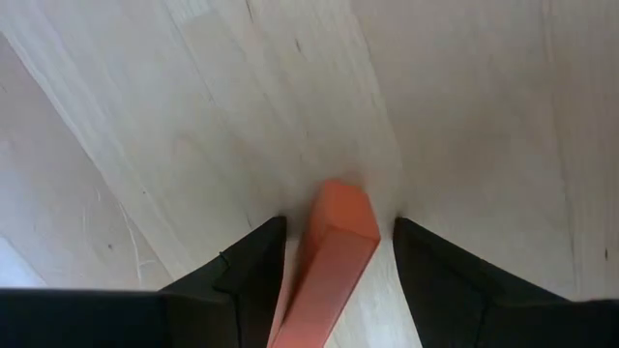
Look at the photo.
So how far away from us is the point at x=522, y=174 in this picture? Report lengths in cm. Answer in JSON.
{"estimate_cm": 10.3}
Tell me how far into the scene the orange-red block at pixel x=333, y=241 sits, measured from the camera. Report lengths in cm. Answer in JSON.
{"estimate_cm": 8.3}
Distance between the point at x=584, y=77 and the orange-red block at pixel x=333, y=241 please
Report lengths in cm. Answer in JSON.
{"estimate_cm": 9.0}
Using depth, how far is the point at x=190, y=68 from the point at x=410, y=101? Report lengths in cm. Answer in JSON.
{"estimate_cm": 6.7}
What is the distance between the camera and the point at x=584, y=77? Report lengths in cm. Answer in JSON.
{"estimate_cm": 9.3}
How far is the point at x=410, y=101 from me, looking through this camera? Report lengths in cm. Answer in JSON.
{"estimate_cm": 9.6}
